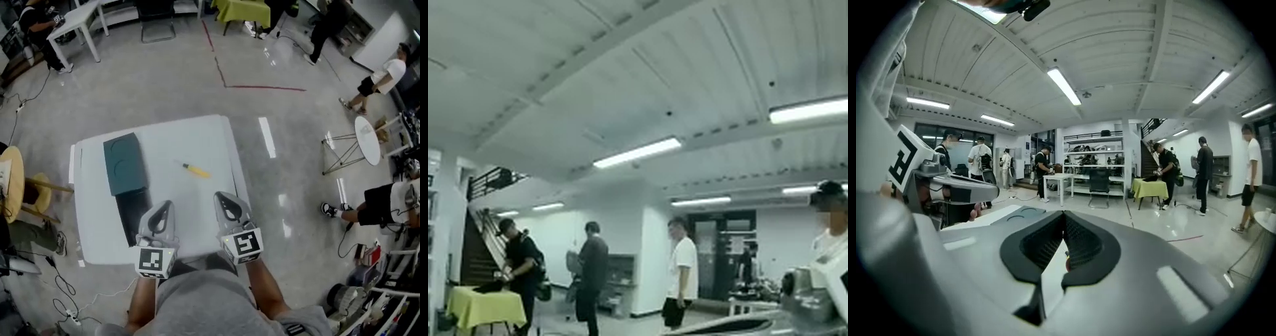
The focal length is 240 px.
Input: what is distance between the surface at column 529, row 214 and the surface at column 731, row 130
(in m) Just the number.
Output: 5.37
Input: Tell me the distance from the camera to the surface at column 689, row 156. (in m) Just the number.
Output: 4.45
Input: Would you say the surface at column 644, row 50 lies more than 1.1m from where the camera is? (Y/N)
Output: Y.
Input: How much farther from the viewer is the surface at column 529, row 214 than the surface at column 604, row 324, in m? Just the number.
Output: 2.64
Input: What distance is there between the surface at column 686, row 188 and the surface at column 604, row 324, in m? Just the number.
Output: 3.44
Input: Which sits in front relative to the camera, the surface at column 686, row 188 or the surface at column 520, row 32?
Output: surface at column 520, row 32
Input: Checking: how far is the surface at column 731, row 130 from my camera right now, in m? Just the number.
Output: 3.63
